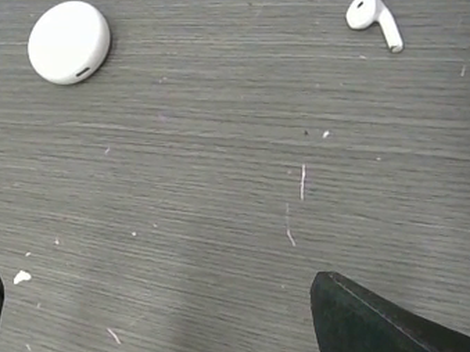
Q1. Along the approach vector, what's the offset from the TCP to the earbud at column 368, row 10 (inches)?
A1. 5.9

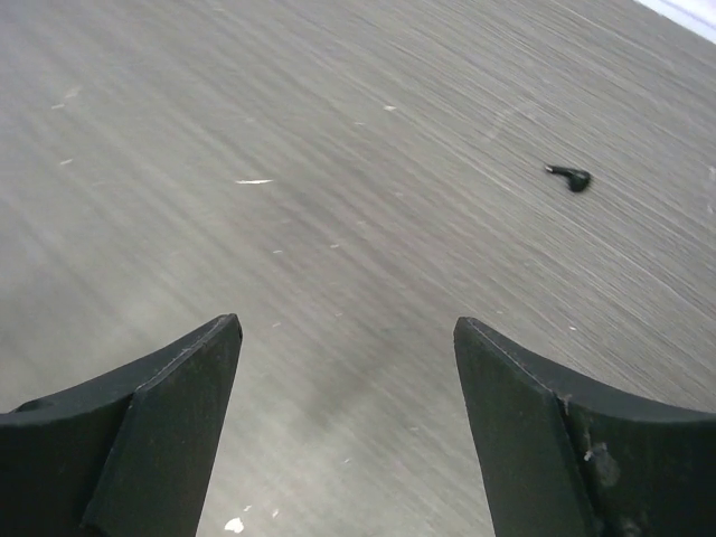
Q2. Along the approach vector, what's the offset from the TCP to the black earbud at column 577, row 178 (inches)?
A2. 6.9

